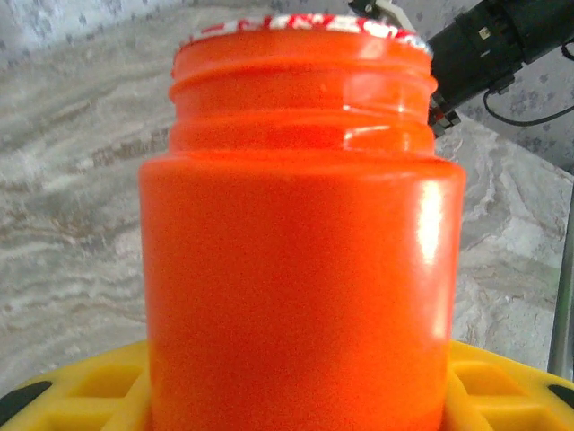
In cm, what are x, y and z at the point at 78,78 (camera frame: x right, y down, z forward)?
(-27.8, -17.9, 45.4)

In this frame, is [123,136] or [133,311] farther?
[123,136]

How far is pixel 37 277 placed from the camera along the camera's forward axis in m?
0.298

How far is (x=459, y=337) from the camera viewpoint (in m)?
0.350

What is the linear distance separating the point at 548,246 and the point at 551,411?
1.642 ft

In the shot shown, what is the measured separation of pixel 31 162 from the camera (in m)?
0.364

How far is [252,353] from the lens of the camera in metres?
0.047

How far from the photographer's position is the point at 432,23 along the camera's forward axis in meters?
0.614

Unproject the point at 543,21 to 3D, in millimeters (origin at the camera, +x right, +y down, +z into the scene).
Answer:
(165, -126, 227)

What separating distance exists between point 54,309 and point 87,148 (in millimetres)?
187

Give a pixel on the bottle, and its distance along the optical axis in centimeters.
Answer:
[300,269], 4.5 centimeters

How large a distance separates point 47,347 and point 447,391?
30.9cm

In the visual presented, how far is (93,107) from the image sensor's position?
0.430 m

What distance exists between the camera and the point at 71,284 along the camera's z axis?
0.300 meters

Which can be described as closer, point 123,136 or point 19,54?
point 123,136

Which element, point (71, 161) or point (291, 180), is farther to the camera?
point (71, 161)

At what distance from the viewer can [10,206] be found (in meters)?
0.330
